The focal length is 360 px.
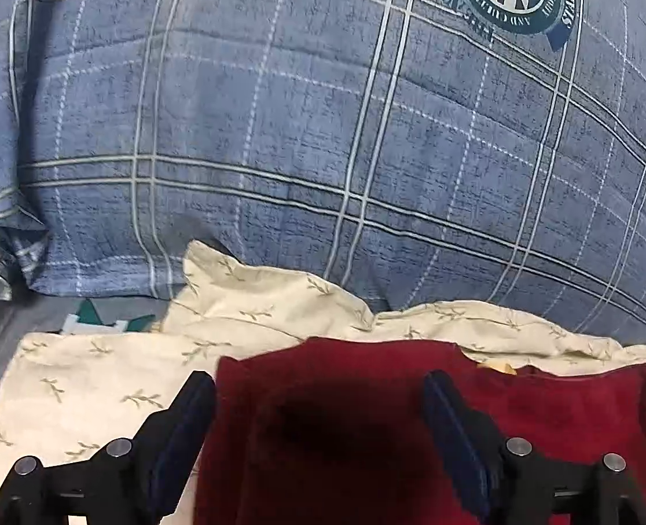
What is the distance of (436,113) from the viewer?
23.6 cm

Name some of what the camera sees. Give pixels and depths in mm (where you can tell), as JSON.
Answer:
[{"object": "dark red garment", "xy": [360, 465]}, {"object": "cream leaf-print cloth", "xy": [94, 396], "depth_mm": 184}, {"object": "blue plaid pillow", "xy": [285, 118], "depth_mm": 226}]

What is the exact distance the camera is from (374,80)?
8.78 inches

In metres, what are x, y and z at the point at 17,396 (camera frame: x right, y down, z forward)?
(-0.213, 0.090, 0.171)

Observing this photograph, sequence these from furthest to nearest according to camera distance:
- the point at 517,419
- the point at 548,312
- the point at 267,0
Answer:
the point at 548,312 → the point at 517,419 → the point at 267,0

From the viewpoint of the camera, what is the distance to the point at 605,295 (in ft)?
1.027

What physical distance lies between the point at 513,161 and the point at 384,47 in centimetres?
13.4

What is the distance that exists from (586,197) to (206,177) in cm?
32.6

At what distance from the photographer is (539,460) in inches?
2.56

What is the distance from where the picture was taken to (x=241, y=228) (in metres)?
0.252

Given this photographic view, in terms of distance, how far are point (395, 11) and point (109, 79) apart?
0.673 ft

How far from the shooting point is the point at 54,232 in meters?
0.242

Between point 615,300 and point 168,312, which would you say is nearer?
point 168,312

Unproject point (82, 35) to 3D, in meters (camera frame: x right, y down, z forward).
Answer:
(-0.176, -0.173, 0.184)

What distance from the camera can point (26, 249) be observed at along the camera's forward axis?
22.7 centimetres

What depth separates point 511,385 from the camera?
25.7cm

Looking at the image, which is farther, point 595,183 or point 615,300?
point 615,300

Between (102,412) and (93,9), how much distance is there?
0.926 ft
